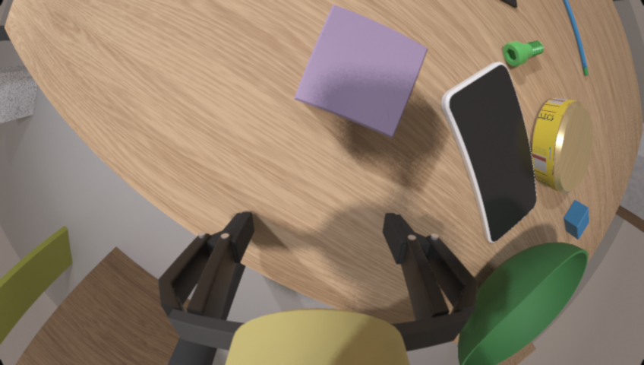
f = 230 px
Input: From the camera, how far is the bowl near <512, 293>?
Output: ~5 inches
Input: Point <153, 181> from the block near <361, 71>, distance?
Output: ~6 inches
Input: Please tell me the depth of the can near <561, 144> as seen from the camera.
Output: ~4 inches
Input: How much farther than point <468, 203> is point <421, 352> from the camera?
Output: ~47 inches
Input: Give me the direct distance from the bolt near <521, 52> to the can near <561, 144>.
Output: ~3 inches
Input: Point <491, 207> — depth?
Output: ~6 inches
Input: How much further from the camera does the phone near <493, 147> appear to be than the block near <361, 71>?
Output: ~2 inches
